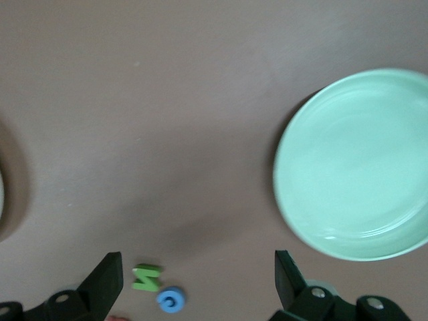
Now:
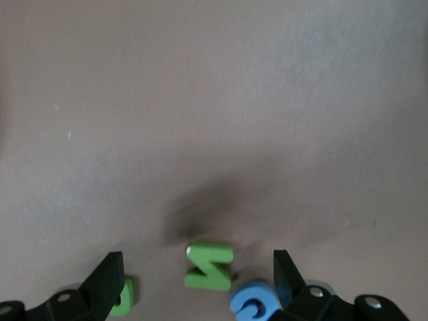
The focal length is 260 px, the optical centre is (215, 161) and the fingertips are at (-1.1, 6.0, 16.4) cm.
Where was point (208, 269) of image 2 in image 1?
[145, 280]
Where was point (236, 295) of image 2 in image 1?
[160, 294]
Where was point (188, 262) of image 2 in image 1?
[134, 276]
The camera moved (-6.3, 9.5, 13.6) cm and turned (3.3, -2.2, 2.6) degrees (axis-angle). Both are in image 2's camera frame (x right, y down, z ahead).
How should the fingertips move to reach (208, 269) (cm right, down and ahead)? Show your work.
In image 1: (145, 280)
Lens distortion: small
Corrected for the turn = (145, 280) rotated by (-3.3, 2.2, -2.6) degrees = (160, 300)
Shift in x = 160 − 208 = -48 px
Pixels from centre = 160 − 215 = -55 px
Depth = (focal length × move right − pixels from centre × move ahead) / shift = (260 × (-6.3) − (-55) × 13.6) / (-48) = (-1638 − (-748)) / (-48) = -890 / (-48) = 18.5 cm
Right of the camera = (x − centre x) × depth / focal length = (208 − 215) × 18.5 / 260 = -0.5 cm
Down from the camera = (y − centre y) × depth / focal length = (269 − 161) × 18.5 / 260 = 7.7 cm
Offset = (right, down, depth) − fingertips = (-0.5, 7.7, 18.5) − (-1.1, 6.0, 16.4) = (0.6, 1.7, 2.1) cm
Between the fingers? no
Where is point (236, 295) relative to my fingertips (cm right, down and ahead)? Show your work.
In image 1: (160, 294)
Lens distortion: small
Corrected for the turn = (160, 294) rotated by (-3.3, 2.2, -2.6) degrees = (175, 315)
Shift in x = 175 − 236 = -61 px
Pixels from centre = 175 − 215 = -40 px
Depth = (focal length × move right − pixels from centre × move ahead) / shift = (260 × (-6.3) − (-40) × 13.6) / (-61) = (-1638 − (-544)) / (-61) = -1094 / (-61) = 17.9 cm
Right of the camera = (x − centre x) × depth / focal length = (236 − 215) × 17.9 / 260 = 1.4 cm
Down from the camera = (y − centre y) × depth / focal length = (295 − 161) × 17.9 / 260 = 9.2 cm
Offset = (right, down, depth) − fingertips = (1.4, 9.2, 17.9) − (-1.1, 6.0, 16.4) = (2.5, 3.2, 1.5) cm
Between the fingers? no
